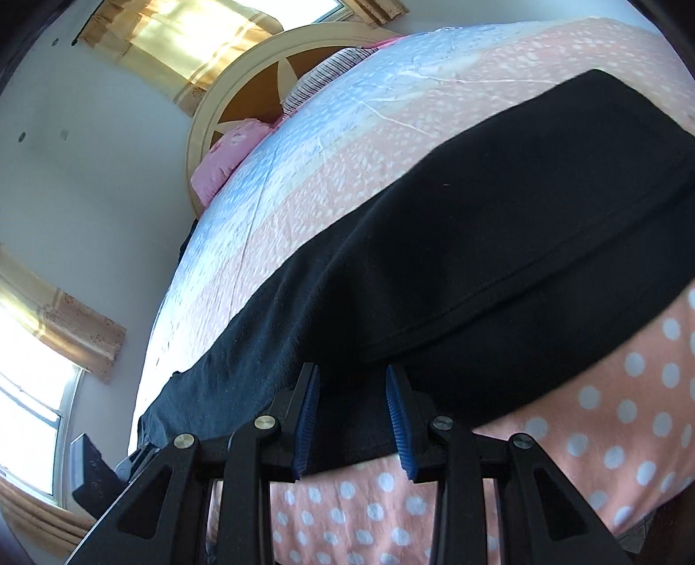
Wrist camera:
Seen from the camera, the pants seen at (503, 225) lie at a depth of 10.9 centimeters.
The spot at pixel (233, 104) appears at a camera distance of 138.1 centimeters.
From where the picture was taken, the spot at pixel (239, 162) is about 127.2 centimeters away.
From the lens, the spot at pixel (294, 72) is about 131.1 centimeters away.
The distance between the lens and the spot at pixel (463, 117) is 19.6 centimeters.
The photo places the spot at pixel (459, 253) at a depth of 11.8 centimeters.
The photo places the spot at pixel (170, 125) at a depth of 139.0 centimeters.
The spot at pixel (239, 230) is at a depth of 50.7 centimeters.
